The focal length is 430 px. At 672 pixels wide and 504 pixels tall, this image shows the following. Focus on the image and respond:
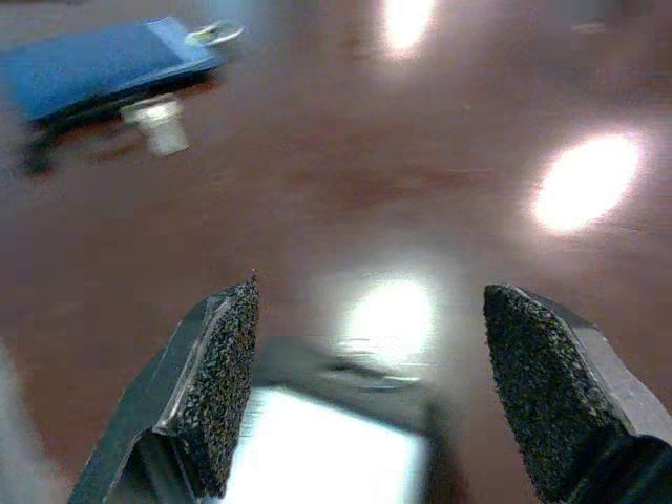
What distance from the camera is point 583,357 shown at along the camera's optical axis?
0.243 ft

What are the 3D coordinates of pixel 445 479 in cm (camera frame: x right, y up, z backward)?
(3.1, -6.5, -11.8)

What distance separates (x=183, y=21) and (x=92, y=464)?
331 millimetres

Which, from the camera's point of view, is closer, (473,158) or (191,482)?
(191,482)

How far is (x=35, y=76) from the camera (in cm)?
23.0

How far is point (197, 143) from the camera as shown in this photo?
0.218 meters

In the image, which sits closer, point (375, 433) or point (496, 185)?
point (375, 433)

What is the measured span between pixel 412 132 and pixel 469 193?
0.055 metres

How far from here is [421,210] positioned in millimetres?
195

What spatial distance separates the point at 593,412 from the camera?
6.7 cm

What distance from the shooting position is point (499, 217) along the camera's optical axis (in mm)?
195

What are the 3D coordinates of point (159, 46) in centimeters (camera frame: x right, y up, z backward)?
(-11.1, 12.4, -26.3)

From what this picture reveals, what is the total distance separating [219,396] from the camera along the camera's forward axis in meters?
0.077

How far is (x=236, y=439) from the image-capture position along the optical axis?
0.087m

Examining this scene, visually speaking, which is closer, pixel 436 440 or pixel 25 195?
pixel 436 440

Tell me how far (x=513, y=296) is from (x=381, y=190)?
11.4cm

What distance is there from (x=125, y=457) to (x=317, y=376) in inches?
3.25

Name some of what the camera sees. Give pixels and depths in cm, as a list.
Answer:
- phone (324, 457): 11.9 cm
